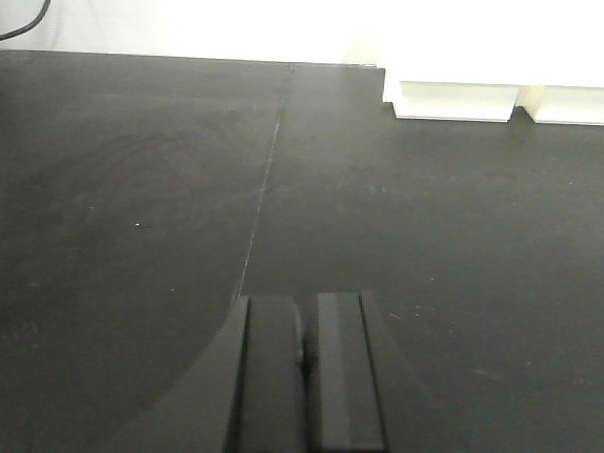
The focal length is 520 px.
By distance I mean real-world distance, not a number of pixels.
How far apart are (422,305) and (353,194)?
144 millimetres

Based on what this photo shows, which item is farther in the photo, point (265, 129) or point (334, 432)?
point (265, 129)

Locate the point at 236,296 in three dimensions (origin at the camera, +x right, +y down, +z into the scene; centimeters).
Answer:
(-4.4, 4.7, 34.8)

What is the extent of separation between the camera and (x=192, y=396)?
0.079 metres

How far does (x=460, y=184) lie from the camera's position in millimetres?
477

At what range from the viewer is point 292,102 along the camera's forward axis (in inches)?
25.16

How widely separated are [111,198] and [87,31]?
44.9 cm

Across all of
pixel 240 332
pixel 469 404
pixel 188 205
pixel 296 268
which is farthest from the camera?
pixel 188 205

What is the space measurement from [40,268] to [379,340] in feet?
1.104

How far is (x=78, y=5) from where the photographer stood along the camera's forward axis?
29.50 inches

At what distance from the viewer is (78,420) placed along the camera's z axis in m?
0.271

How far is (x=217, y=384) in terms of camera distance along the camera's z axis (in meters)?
0.082

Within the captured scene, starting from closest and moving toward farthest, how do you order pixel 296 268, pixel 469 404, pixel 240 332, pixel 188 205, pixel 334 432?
pixel 334 432, pixel 240 332, pixel 469 404, pixel 296 268, pixel 188 205

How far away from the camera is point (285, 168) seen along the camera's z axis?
19.57 inches

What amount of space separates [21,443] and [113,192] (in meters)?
0.237

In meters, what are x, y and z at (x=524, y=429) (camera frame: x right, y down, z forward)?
(0.114, 0.104, 0.273)

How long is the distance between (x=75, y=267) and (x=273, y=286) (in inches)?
5.56

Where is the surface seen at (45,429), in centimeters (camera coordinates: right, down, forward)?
(-12.8, 10.2, 26.7)

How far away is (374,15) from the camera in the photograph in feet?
2.409

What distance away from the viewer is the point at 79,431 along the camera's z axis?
0.873 ft

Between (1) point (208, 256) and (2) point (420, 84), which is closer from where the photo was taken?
(1) point (208, 256)

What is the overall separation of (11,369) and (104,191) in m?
0.193

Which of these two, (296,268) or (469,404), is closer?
(469,404)
